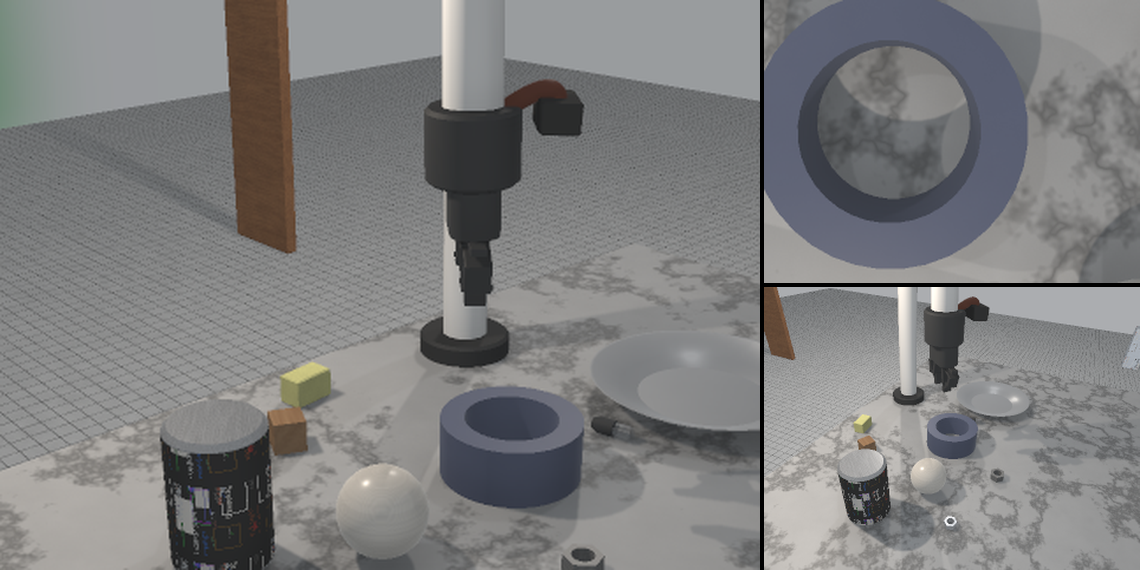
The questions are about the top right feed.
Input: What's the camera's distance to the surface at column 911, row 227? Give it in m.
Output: 0.241 m
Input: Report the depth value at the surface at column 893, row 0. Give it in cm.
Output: 23.0 cm
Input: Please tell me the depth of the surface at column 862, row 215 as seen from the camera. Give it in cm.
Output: 24.5 cm
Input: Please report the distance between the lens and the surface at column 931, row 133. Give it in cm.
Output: 28.5 cm
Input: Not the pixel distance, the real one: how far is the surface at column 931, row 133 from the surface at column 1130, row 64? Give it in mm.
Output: 103 mm
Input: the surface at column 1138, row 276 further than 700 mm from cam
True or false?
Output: false
